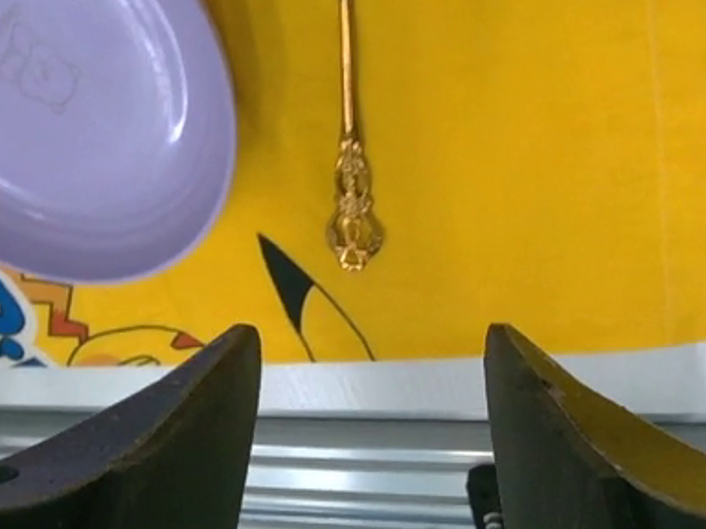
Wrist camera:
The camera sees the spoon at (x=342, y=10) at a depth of 25.9 cm.
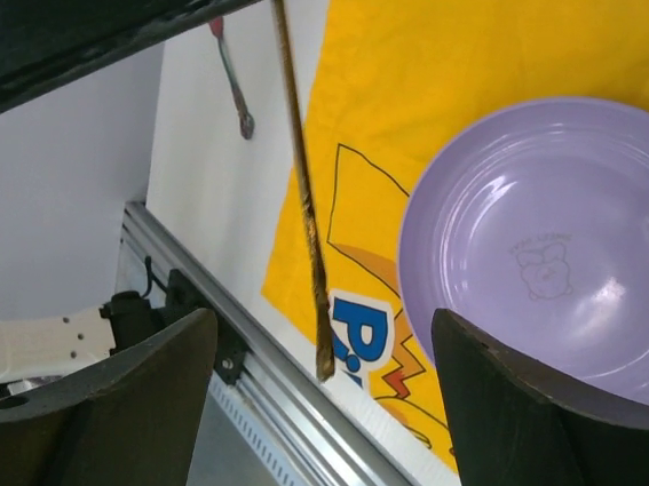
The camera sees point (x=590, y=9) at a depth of 25.0 cm.
